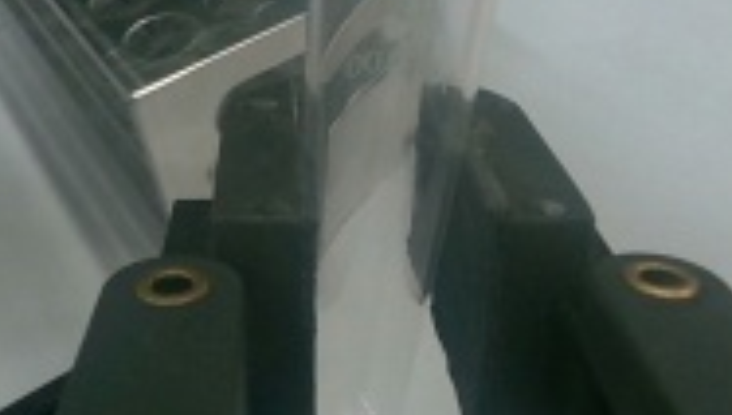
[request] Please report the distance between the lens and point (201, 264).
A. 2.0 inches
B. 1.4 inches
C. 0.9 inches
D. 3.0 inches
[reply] D.
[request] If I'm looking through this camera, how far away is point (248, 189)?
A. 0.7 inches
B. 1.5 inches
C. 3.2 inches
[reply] C.
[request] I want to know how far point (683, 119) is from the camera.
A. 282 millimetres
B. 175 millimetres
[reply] A.
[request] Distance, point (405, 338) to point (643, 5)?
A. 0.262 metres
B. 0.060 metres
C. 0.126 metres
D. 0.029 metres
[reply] A.
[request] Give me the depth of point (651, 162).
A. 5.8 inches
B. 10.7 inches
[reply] B.
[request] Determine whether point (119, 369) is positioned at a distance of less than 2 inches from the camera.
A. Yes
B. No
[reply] B.
